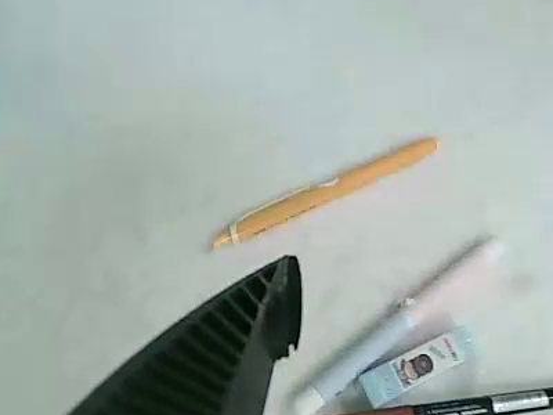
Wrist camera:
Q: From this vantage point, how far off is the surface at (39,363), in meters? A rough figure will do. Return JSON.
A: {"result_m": 0.31}
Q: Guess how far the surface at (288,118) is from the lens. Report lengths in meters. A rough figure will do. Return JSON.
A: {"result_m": 0.36}
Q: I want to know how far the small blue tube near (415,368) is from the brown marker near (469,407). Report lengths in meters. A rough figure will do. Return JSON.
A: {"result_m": 0.03}
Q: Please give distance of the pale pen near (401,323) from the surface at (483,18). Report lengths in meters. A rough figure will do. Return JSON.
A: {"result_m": 0.20}
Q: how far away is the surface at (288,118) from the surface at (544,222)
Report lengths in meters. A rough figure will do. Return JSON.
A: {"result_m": 0.16}
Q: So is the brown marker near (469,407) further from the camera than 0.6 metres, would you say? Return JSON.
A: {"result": false}
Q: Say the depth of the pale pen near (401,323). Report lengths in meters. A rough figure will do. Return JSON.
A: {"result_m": 0.31}
